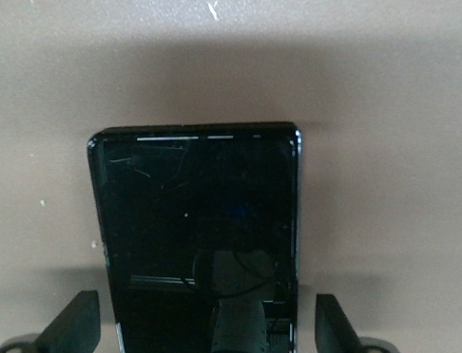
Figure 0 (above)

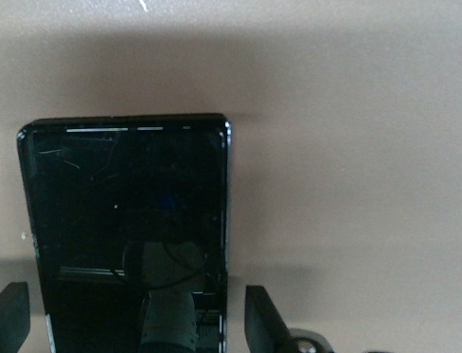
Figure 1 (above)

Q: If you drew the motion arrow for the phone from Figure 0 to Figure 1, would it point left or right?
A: left
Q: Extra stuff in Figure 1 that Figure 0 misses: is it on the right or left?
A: right
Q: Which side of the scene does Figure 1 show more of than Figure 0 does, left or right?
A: right
